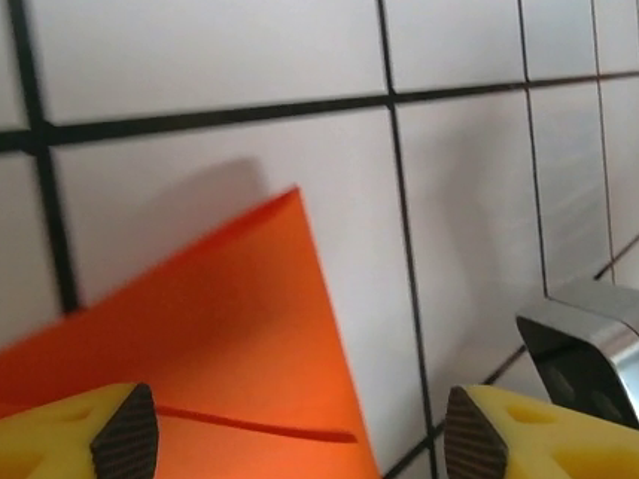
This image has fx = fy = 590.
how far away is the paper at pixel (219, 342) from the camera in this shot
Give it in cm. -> Around 11 cm.
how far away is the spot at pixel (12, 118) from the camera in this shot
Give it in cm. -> Around 8 cm.
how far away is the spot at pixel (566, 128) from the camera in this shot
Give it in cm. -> Around 27 cm.
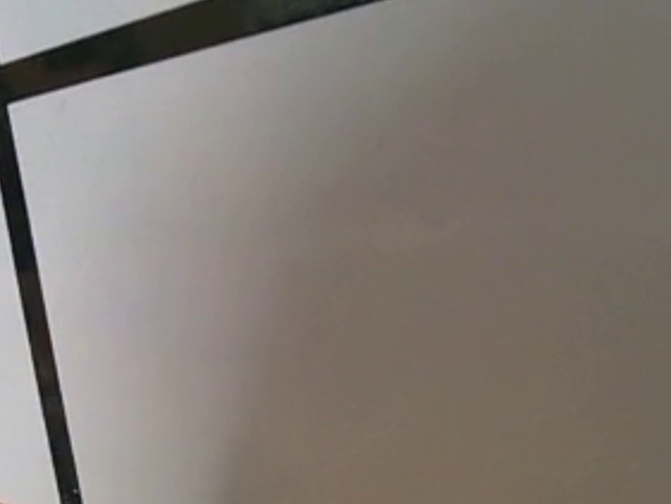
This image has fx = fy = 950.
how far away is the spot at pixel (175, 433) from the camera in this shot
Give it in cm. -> Around 9 cm.
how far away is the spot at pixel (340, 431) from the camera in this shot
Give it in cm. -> Around 8 cm.
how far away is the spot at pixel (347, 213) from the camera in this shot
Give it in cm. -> Around 8 cm.
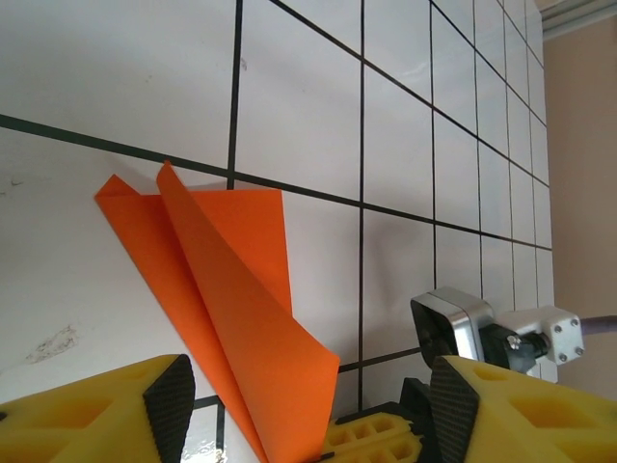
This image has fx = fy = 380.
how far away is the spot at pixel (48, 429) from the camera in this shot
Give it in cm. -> Around 6 cm.
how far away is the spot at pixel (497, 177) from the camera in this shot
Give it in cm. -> Around 44 cm.
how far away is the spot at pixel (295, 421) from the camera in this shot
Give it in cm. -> Around 16 cm.
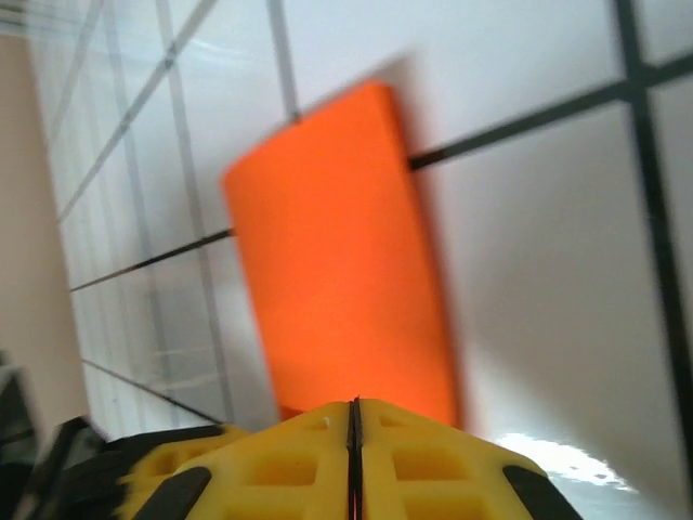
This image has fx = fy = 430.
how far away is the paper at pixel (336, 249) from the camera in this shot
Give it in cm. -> Around 14 cm.
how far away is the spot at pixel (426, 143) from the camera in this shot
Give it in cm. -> Around 11 cm.
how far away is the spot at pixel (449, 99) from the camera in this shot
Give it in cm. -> Around 10 cm.
